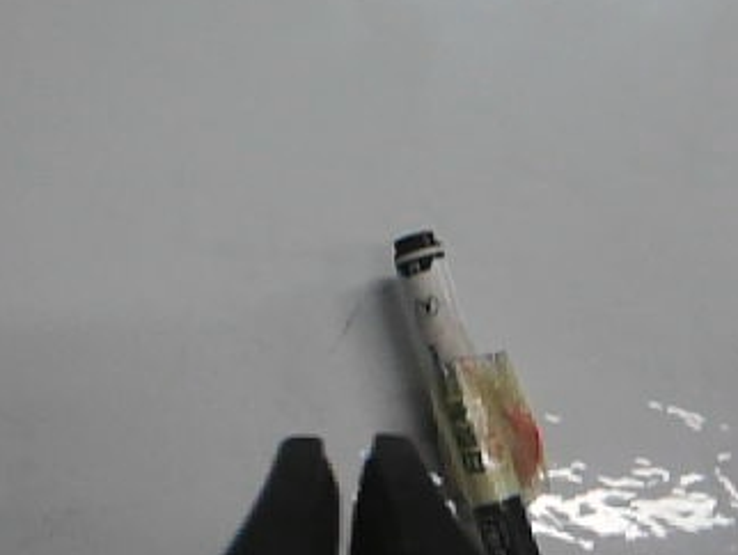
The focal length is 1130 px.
is the camera less than 80cm away from point (221, 296) yes
is the camera less than 68cm away from point (599, 462) yes
is the camera less than 10cm away from point (434, 354) no
is the camera less than 20cm away from point (681, 51) no
is the camera less than 60cm away from point (629, 28) yes
